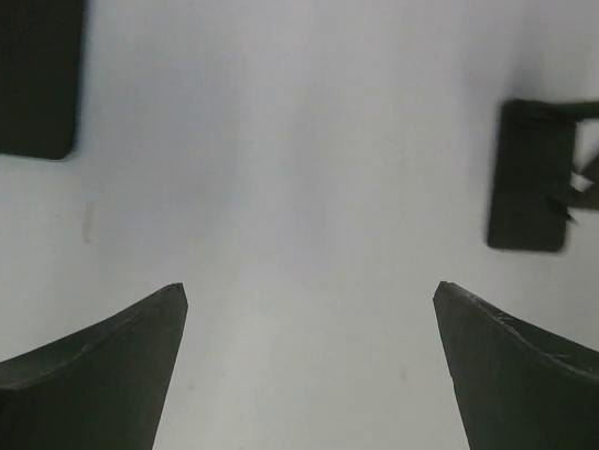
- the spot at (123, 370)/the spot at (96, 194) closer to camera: the spot at (123, 370)
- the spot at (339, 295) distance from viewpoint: 0.300 m
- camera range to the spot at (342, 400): 0.306 m
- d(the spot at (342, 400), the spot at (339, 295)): 0.078 m
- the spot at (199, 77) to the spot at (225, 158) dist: 0.052 m
